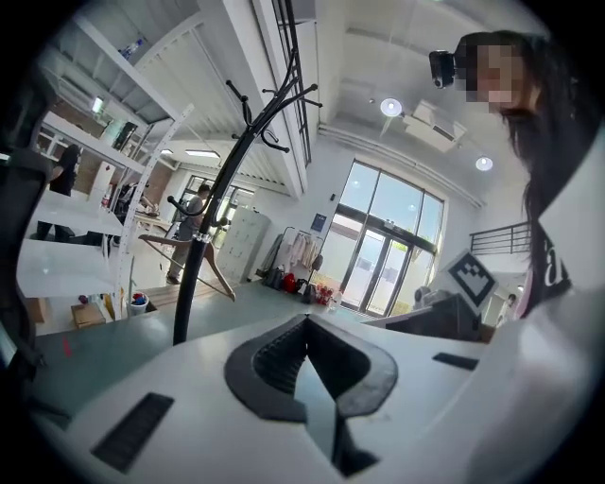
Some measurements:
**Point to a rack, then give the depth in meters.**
column 191, row 283, 0.37 meters

